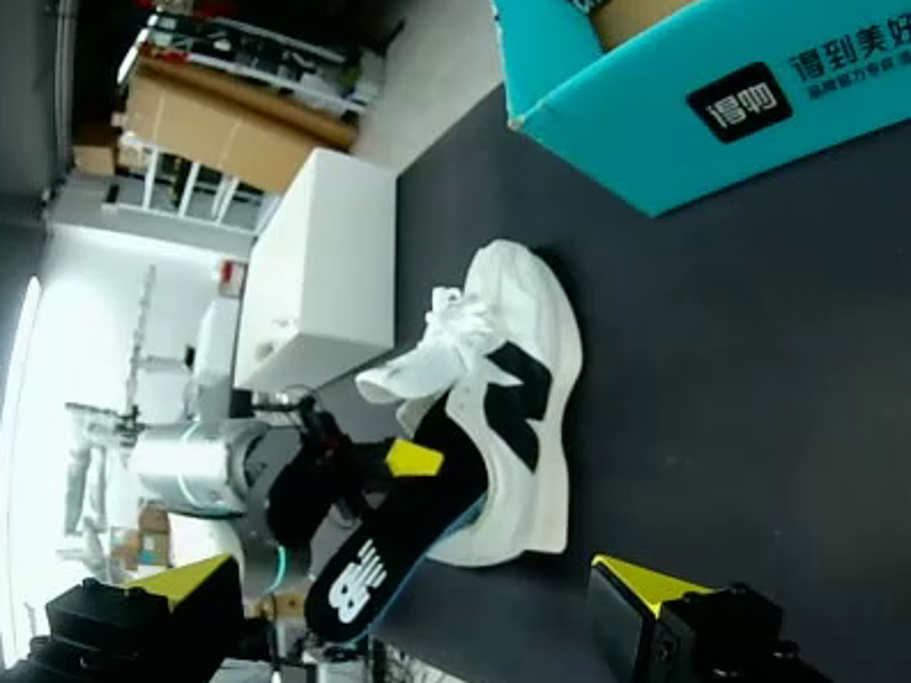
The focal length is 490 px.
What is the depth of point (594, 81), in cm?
21.3
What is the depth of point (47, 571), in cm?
334.1
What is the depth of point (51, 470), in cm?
357.3
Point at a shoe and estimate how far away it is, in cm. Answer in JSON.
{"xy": [498, 350], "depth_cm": 38.9}
